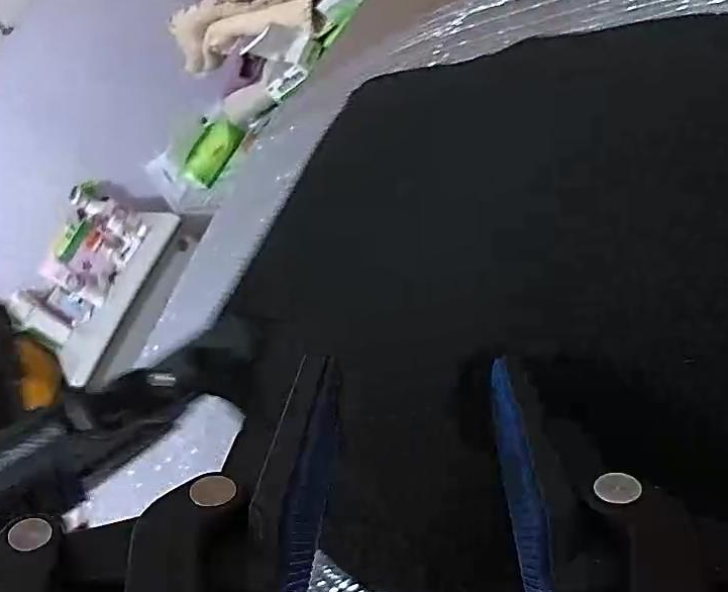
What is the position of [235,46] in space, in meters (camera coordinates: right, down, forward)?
(-0.248, -0.457, 1.087)

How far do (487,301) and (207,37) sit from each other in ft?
3.623

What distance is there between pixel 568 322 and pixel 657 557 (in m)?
0.120

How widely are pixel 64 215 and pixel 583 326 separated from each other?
1567mm

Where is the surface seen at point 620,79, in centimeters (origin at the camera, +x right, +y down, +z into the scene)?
(9.6, -8.0, 21.0)

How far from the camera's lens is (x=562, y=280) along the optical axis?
188 millimetres

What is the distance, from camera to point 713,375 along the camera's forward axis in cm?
14.0

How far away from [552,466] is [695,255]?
104 mm

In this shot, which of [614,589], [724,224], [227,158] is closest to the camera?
[614,589]

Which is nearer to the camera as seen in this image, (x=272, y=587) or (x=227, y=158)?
(x=272, y=587)

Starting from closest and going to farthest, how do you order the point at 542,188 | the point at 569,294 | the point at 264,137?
the point at 569,294 → the point at 542,188 → the point at 264,137

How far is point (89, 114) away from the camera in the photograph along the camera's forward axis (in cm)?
149.6

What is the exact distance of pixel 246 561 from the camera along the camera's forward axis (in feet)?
0.244

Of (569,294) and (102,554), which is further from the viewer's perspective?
(569,294)

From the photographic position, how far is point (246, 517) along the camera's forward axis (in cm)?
8.0

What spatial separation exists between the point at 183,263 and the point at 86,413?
104.4 cm

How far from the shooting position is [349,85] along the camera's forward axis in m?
0.471

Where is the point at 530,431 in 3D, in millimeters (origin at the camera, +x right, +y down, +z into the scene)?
(26, 22, 94)

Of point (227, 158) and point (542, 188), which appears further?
point (227, 158)

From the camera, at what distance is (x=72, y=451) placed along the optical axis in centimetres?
19.2

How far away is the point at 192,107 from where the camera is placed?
164.3cm

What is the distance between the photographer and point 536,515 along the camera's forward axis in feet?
0.262

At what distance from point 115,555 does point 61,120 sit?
165.2 cm
